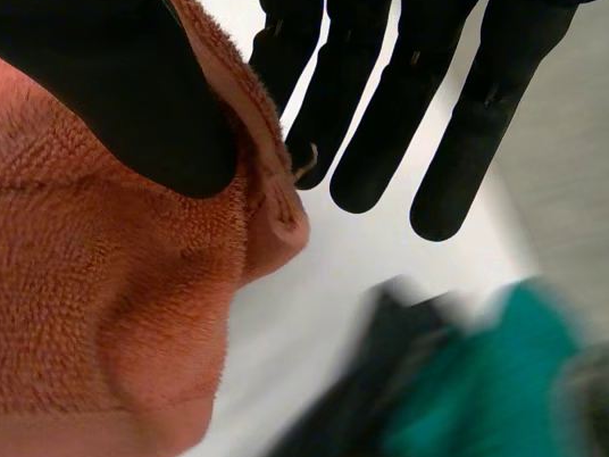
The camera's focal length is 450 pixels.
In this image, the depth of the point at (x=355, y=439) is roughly 246 mm.
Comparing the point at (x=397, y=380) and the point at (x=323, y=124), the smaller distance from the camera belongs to the point at (x=323, y=124).
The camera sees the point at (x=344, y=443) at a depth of 245 mm.
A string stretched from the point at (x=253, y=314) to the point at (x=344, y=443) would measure 90 mm.
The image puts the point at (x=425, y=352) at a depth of 300 mm.
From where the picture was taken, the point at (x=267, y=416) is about 262 mm away.
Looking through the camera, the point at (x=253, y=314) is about 276 mm away.
